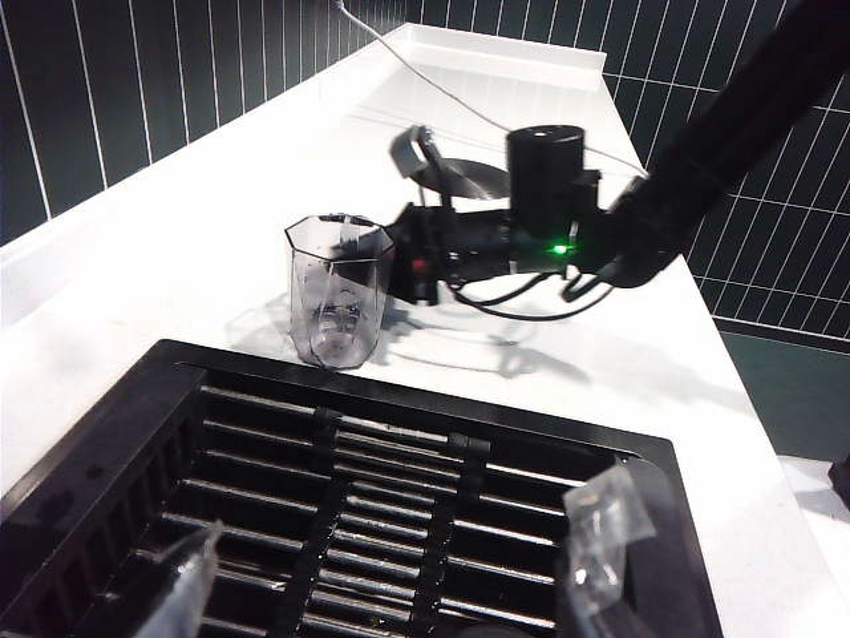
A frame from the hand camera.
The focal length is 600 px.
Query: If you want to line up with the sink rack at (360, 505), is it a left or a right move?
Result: Left.
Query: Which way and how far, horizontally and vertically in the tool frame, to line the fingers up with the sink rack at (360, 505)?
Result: Left by 1.9 in / down by 10.0 in.
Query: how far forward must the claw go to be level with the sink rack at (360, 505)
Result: 10.1 in.
